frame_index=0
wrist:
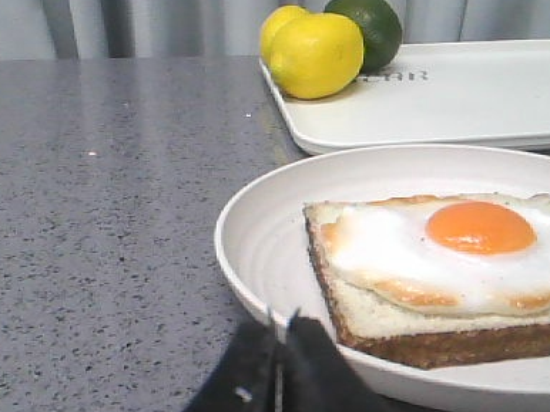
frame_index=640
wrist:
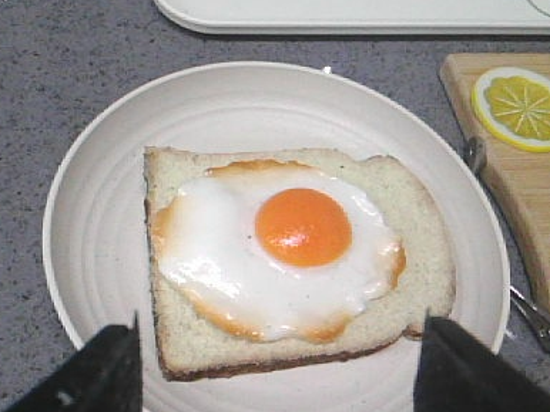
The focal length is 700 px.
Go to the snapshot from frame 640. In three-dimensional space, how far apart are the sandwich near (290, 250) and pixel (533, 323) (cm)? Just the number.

11.9

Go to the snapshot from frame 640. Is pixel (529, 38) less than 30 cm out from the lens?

no

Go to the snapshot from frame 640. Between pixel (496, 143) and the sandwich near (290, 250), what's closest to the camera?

sandwich near (290, 250)

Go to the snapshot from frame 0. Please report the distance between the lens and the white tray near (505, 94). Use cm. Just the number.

55.3

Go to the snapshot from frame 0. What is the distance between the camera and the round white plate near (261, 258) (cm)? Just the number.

29.8

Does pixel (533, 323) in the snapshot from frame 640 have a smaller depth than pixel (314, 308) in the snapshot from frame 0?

no

